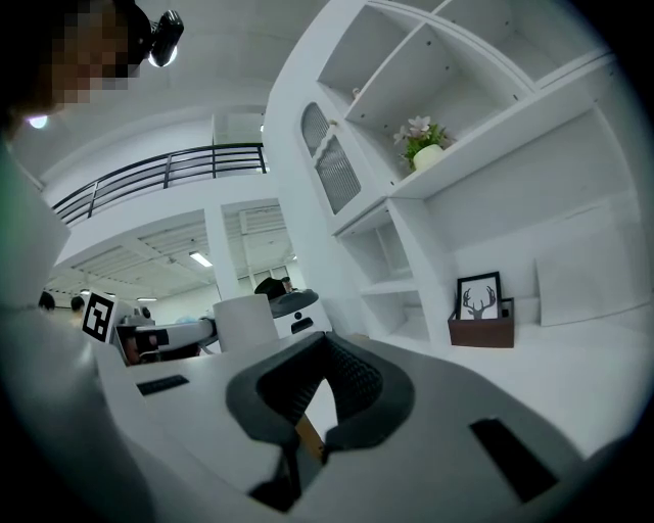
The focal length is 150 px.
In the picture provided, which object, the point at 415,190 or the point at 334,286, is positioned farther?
the point at 334,286

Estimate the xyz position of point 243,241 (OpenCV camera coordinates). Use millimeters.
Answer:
(-1988, -409, 3362)

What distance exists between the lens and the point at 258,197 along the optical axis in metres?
1.92

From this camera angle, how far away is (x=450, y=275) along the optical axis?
461mm

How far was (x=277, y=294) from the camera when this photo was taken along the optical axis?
1277 mm

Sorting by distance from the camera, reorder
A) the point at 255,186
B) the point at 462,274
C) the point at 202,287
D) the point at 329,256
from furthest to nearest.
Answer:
the point at 202,287 > the point at 255,186 > the point at 329,256 > the point at 462,274

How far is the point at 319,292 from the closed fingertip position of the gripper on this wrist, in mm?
1460

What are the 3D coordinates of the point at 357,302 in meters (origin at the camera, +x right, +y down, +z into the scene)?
(0.195, 0.297, 1.009)

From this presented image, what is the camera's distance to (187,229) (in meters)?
2.05

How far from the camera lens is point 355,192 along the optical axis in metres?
0.47

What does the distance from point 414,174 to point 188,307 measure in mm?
5850

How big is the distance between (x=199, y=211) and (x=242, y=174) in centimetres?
104.0

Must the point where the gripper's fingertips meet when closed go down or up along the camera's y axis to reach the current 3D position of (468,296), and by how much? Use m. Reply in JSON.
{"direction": "down", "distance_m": 0.074}

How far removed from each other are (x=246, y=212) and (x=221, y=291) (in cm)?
145.0

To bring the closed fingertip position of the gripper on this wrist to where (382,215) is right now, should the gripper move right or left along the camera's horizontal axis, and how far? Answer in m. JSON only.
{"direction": "right", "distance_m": 0.187}

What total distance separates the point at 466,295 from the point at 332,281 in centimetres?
94.1

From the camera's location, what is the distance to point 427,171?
0.918 feet

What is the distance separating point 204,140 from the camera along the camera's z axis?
1924mm

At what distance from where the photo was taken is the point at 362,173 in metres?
0.41

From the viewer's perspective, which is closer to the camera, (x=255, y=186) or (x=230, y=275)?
(x=230, y=275)

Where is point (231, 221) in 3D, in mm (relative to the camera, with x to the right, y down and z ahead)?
(-1676, -656, 2384)

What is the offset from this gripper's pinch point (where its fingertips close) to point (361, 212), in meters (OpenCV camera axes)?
(0.110, -0.196, 0.356)

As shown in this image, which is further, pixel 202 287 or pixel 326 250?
pixel 202 287

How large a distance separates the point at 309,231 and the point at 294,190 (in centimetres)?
46.8

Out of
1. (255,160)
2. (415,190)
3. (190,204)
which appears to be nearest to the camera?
(415,190)

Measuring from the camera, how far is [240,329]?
17.6cm

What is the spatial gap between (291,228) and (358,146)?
1502 mm
